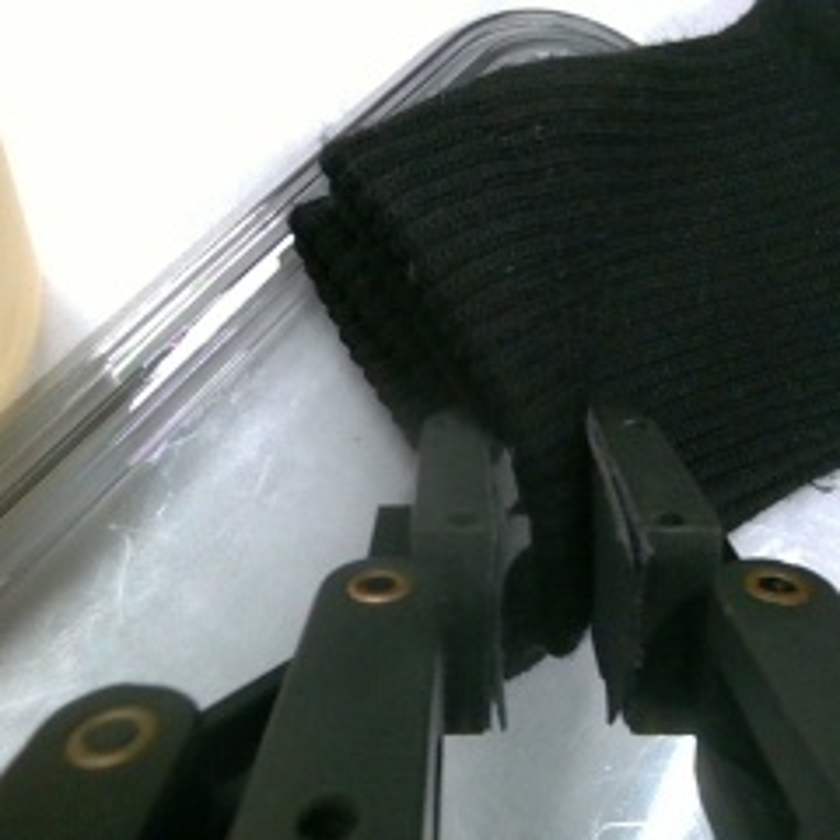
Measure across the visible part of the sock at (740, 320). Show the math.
True size ≈ 6.8 cm
Endpoints: (611, 56), (816, 474)
Size in the image = √((816 − 611)² + (474 − 56)²) = 466 px
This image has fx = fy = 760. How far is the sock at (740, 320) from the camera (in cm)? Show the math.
Distance from the camera = focal length × true size / size in the image = 760 × 6.8 / 466 = 11.1 cm
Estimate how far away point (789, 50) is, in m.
0.138
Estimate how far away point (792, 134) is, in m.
0.131
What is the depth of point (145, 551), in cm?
10.0
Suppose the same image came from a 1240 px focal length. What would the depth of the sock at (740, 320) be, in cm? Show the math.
Distance from the camera = focal length × true size / size in the image = 1240 × 6.8 / 466 = 18.1 cm
